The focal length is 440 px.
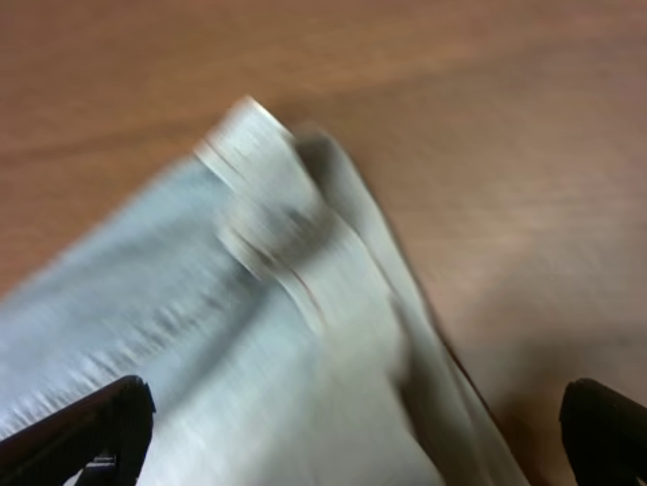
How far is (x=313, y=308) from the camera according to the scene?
16.8cm

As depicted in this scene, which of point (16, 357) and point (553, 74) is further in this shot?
point (16, 357)

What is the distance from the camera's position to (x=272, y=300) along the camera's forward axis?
176 millimetres

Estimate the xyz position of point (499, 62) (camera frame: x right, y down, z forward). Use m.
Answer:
(0.066, -0.068, 0.159)

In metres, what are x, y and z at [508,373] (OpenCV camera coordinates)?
(0.060, 0.042, 0.138)

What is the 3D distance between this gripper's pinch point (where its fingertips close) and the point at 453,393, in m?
0.063

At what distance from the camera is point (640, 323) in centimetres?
12.5

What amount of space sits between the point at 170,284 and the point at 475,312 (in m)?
0.132

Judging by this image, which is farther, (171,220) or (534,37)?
(171,220)

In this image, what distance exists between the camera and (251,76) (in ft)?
0.677

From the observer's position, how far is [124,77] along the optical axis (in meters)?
0.242

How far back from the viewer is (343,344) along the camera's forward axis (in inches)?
6.33

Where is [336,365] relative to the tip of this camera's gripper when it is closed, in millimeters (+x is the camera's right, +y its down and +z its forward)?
(-2, 10, 66)

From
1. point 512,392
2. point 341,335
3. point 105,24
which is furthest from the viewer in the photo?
point 105,24

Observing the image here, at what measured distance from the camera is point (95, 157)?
0.239 m

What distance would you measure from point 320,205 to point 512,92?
8.3cm

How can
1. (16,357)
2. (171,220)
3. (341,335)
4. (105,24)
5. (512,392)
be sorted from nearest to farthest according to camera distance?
(512,392) < (341,335) < (171,220) < (16,357) < (105,24)

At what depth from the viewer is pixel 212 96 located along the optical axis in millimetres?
214

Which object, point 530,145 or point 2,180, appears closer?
point 530,145

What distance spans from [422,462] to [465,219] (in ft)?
0.274

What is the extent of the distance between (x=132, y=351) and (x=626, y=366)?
0.192 m

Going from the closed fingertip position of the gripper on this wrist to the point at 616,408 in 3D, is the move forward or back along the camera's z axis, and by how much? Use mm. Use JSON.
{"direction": "back", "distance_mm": 22}

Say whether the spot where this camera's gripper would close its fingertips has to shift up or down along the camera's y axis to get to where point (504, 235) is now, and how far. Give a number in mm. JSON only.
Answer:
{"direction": "up", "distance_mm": 37}

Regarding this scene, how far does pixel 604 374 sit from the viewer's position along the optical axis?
0.127 meters

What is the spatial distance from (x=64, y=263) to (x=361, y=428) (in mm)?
174

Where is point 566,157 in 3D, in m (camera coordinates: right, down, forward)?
(0.083, -0.029, 0.143)

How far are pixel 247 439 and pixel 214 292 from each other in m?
0.060
